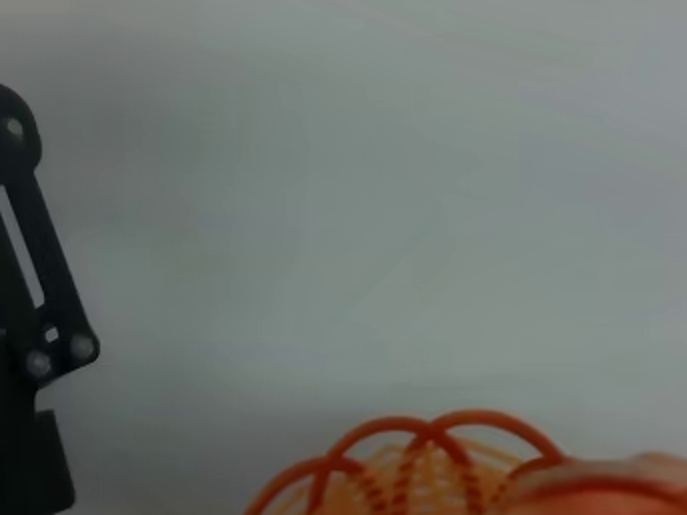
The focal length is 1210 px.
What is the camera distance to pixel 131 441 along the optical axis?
0.313 m

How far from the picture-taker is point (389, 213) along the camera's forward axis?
1.231 ft

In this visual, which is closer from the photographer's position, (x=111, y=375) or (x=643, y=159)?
(x=111, y=375)

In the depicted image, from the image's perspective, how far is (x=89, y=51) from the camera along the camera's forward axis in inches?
15.55

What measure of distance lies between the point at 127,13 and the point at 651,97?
18.3 centimetres

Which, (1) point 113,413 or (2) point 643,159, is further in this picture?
(2) point 643,159

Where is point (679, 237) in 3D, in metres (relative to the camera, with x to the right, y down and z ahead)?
(0.108, -0.006, 0.392)

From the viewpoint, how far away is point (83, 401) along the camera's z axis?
0.317m

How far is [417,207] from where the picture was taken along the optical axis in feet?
1.242

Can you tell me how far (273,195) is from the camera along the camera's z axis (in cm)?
37.2

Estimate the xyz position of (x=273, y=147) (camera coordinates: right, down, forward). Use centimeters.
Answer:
(-2.2, -3.5, 38.4)

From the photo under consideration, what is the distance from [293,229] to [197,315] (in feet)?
0.143

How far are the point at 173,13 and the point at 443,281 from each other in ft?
0.442

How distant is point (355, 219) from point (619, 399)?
0.312ft

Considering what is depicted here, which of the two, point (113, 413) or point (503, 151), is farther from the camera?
point (503, 151)

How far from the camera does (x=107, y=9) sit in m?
0.409

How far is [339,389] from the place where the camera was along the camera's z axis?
1.094 feet

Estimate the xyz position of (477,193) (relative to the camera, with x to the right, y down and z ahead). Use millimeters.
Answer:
(43, -20, 387)

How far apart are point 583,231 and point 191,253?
125 millimetres

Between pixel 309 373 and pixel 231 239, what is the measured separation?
1.98 inches

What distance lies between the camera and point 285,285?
13.85 inches
